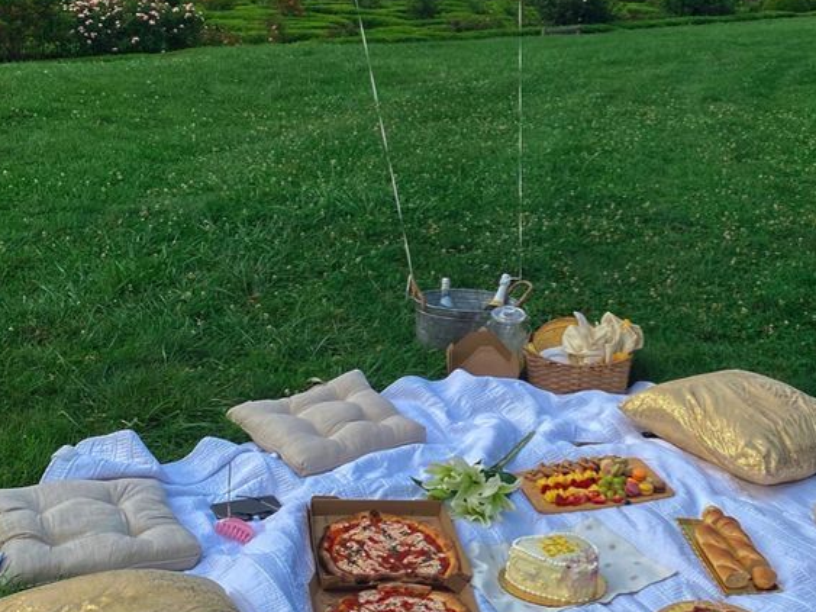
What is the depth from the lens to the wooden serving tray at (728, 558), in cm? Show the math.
Edge pixels: (713, 510), (772, 592)
True size across the line of sight ≈ 35.4 cm
Size in pixels = √((772 − 713)² + (592 − 510)²) = 101 px
Focal length ≈ 1210 px
Depth = focal length × true size ÷ size in pixels = 1210 × 35.4 ÷ 101 = 424.1 cm
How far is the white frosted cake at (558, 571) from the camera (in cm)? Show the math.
Edge pixels: (500, 571), (600, 571)
True size across the line of sight ≈ 32.5 cm
Size in pixels = 600 − 500 = 100 px
Depth = focal length × true size ÷ size in pixels = 1210 × 32.5 ÷ 100 = 393.2 cm
